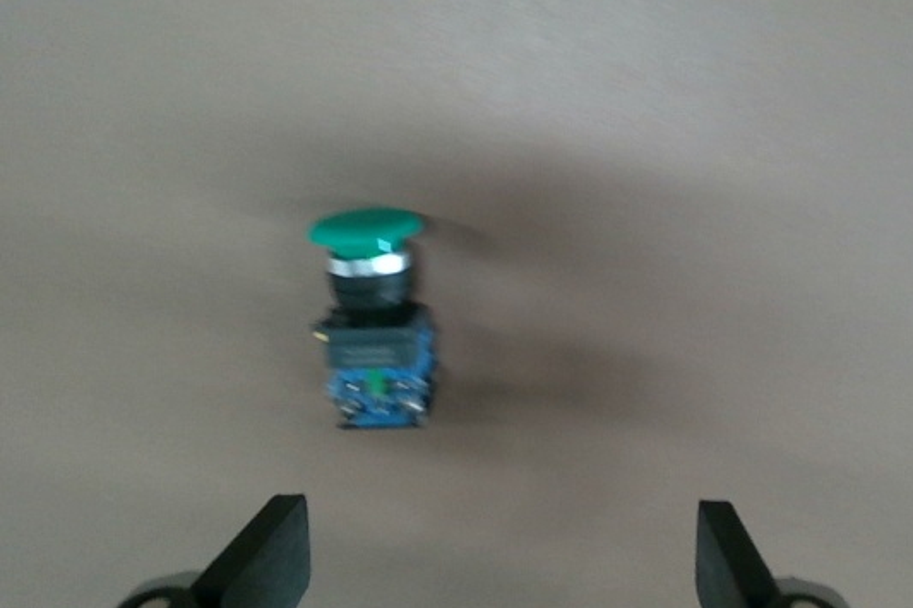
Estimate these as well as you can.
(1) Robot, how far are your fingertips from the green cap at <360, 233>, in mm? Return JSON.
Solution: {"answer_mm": 108}
